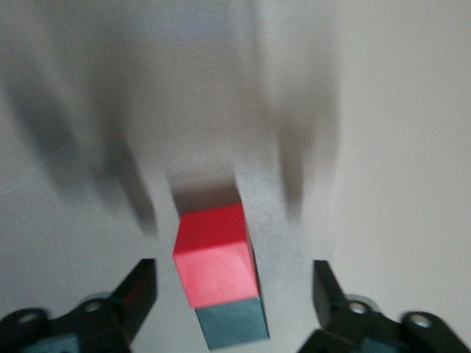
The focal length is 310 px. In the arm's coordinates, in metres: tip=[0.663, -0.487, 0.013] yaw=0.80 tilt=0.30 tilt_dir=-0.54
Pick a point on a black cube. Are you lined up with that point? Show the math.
Black cube: pixel (232, 325)
Spot straight below the gripper: (234, 282)
Error right in the picture ≈ -0.002 m
Error up in the picture ≈ -0.007 m
Picture right, in the arm's axes = (cos(yaw), sin(yaw)) = (cos(0.80), sin(0.80)) = (0.697, 0.717)
Picture up, in the arm's axes = (-sin(yaw), cos(yaw)) = (-0.717, 0.697)
Move = error right × picture right + error up × picture up = -0.002 × (0.697, 0.717) + (-0.007) × (-0.717, 0.697) = (0.004, -0.006) m
New position = tip + move = (0.663, -0.487) + (0.004, -0.006) = (0.667, -0.493) m
Distance to move = √(0.004² + (-0.006)²) = 0.007 m
Lined up (within 0.02 m)? 0.007 < 0.02, so yes
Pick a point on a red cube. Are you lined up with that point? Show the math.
Red cube: pixel (213, 251)
Spot straight below the gripper: (234, 282)
Error right in the picture ≈ -0.007 m
Error up in the picture ≈ 0.036 m
Picture right, in the arm's axes = (cos(yaw), sin(yaw)) = (cos(0.80), sin(0.80)) = (0.697, 0.717)
Picture up, in the arm's axes = (-sin(yaw), cos(yaw)) = (-0.717, 0.697)
Move = error right × picture right + error up × picture up = -0.007 × (0.697, 0.717) + 0.036 × (-0.717, 0.697) = (-0.031, 0.020) m
New position = tip + move = (0.663, -0.487) + (-0.031, 0.020) = (0.632, -0.467) m
Distance to move = √((-0.031)² + 0.020²) = 0.037 m
Lined up (within 0.02 m)? 0.037 ≥ 0.02, so no
